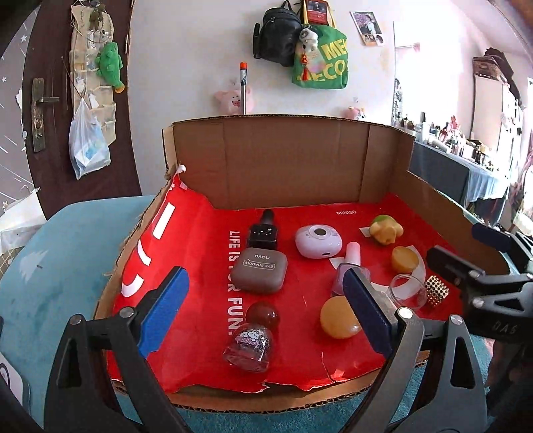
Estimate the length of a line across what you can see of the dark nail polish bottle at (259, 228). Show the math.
True size ~ 3.1 cm
Edge pixels: (250, 227), (277, 230)
Size in the image = sqrt((277 - 250)**2 + (230 - 227)**2) = 27 px
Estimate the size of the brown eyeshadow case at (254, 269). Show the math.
True size ~ 4.7 cm
Edge pixels: (234, 265), (284, 275)
Size in the image = sqrt((284 - 234)**2 + (275 - 265)**2) = 51 px
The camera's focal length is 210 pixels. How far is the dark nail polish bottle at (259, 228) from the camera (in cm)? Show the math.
Distance from the camera = focal length * true size / size in the image = 210 * 3.1 / 27 = 24.1 cm
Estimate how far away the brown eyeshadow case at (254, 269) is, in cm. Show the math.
Distance from the camera = focal length * true size / size in the image = 210 * 4.7 / 51 = 19.4 cm
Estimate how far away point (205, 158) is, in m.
0.27
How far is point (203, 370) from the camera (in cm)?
11.0
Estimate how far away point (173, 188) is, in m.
0.24
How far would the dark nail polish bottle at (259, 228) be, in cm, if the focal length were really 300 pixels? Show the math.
Distance from the camera = focal length * true size / size in the image = 300 * 3.1 / 27 = 34.4 cm
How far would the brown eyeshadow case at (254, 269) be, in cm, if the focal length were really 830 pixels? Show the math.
Distance from the camera = focal length * true size / size in the image = 830 * 4.7 / 51 = 76.5 cm
